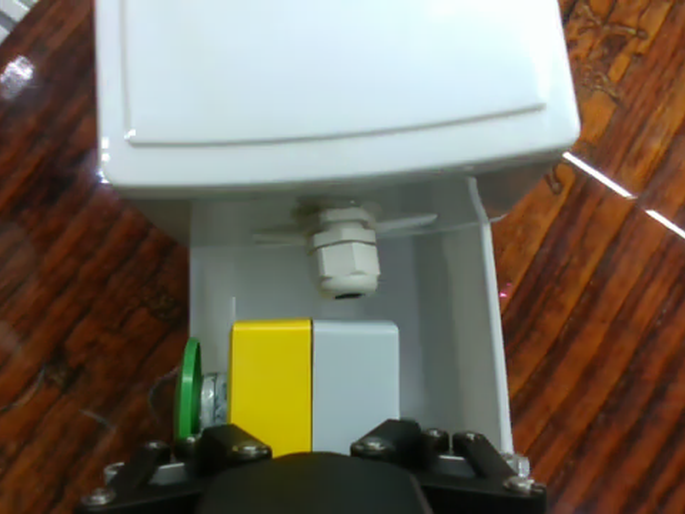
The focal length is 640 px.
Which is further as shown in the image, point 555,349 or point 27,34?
point 27,34

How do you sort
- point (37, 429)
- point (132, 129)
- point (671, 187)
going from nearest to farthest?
point (132, 129)
point (37, 429)
point (671, 187)

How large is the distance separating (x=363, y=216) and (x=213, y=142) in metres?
0.064

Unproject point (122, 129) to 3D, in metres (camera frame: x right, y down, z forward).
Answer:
(-0.077, -0.044, 0.222)

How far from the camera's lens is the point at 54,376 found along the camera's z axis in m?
0.401

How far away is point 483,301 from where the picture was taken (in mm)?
326

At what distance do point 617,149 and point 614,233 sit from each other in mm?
56

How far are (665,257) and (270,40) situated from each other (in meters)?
0.306

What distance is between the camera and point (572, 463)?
0.392 metres

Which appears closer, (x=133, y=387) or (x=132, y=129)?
(x=132, y=129)

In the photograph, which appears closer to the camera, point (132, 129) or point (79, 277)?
point (132, 129)

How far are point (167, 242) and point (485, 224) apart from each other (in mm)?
208

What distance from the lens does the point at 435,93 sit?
22.3 centimetres

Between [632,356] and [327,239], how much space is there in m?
0.252

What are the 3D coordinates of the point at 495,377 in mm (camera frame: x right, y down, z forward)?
(73, 58, 312)

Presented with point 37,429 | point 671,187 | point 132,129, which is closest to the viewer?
point 132,129

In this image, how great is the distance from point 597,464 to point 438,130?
0.870 ft

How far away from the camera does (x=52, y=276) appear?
41.3 cm

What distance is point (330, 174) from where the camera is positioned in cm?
22.1

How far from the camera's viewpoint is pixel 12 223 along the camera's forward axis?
1.374 feet

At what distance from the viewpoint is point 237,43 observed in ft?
0.740

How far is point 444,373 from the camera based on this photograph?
39.6 centimetres

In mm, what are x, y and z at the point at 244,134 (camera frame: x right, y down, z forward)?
(-34, -42, 221)
